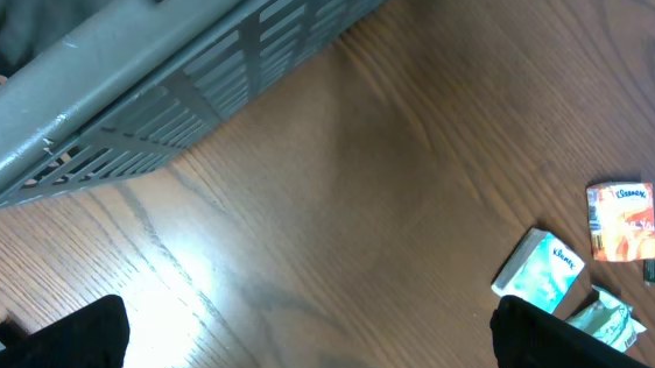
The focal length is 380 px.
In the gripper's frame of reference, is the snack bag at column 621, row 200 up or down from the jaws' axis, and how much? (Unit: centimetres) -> down: 9.7 centimetres
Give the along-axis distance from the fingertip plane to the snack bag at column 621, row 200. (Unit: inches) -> 9.5 inches
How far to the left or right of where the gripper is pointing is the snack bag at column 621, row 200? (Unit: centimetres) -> right: 29.8 centimetres
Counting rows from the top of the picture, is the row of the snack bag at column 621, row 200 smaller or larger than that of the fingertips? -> smaller
